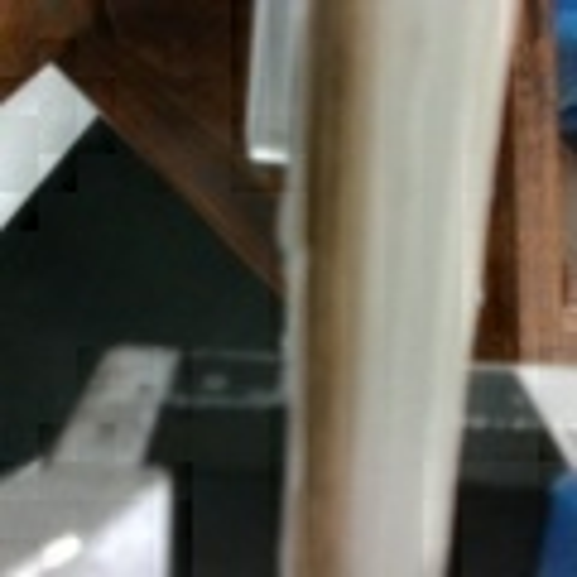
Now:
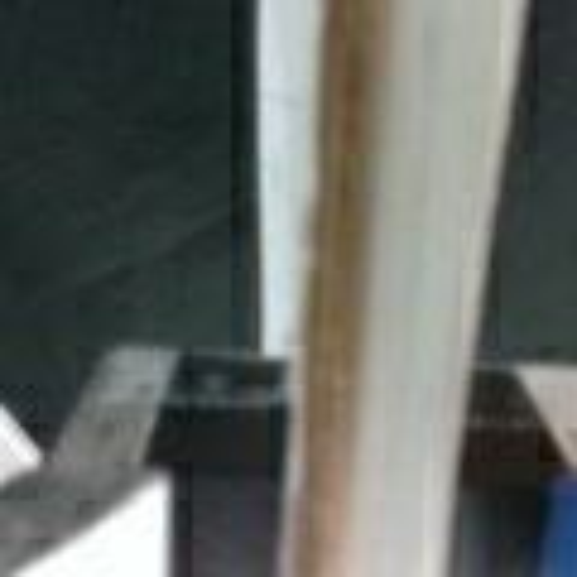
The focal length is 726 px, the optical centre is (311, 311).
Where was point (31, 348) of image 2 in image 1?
out of view
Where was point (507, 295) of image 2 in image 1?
out of view
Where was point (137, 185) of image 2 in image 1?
out of view
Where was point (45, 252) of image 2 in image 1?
out of view
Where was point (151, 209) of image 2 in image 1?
out of view
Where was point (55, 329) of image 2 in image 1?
out of view
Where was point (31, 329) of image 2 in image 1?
out of view
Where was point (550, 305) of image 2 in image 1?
out of view
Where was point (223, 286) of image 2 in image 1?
out of view
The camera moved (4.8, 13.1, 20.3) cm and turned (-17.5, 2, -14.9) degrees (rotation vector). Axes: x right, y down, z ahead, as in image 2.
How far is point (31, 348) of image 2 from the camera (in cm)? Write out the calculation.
Same point in image 1: out of view, so can't triangulate
Depth by eye ≈ 57.2 cm
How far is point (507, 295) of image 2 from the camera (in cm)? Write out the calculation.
Same point in image 1: out of view, so can't triangulate
Depth by eye ≈ 49.6 cm
